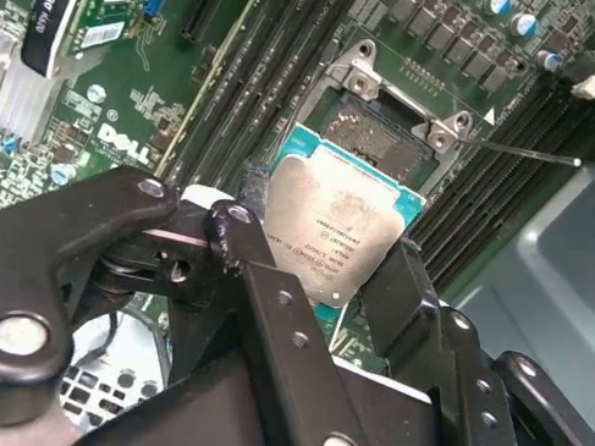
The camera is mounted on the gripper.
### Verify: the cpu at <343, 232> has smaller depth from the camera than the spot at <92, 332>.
yes

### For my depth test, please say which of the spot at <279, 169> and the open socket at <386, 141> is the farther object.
open socket at <386, 141>

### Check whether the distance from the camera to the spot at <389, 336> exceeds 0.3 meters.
no

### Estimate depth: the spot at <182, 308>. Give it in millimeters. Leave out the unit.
107

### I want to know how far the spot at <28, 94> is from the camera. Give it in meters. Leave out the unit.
0.219

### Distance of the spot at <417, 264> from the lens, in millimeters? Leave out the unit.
138

